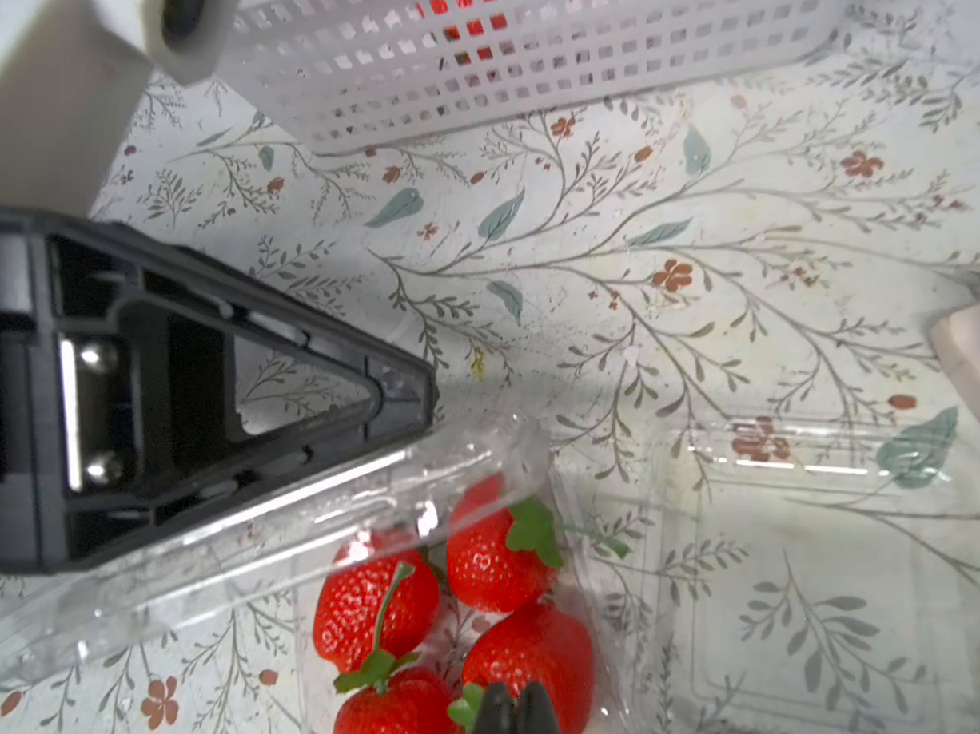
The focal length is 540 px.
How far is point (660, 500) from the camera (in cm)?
19.7
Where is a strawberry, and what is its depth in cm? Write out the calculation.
Position in the image: (538, 647)
Opposite edges: (465, 659), (593, 681)
Size in pixels = sqrt((593 - 465)**2 + (681 - 659)**2) = 130 px
True size ~ 3.9 cm
Distance = focal length * true size / size in pixels = 540 * 3.9 / 130 = 16.2 cm
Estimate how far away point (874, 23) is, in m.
0.26
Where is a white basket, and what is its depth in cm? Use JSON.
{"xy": [394, 38], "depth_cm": 23.1}
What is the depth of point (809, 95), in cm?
25.1
